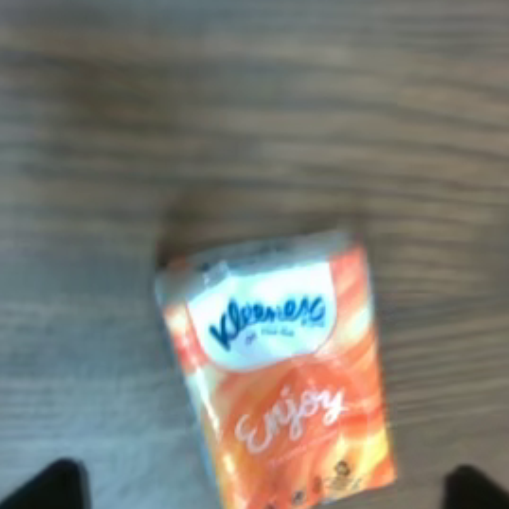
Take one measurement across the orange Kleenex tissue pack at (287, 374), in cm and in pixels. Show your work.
Actual size ≈ 4.9 cm
Edge pixels: (191, 402), (377, 348)
Apparent size = √((377 - 191)² + (402 - 348)²) = 194 px
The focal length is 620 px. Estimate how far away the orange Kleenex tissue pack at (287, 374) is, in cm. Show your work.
Distance from the camera = focal length × actual size / apparent size = 620 × 4.9 / 194 = 15.7 cm
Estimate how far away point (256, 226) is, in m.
0.167
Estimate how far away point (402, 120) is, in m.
0.166
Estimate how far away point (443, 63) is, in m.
0.163
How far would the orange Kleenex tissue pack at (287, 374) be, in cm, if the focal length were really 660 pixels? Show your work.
Distance from the camera = focal length × actual size / apparent size = 660 × 4.9 / 194 = 16.7 cm
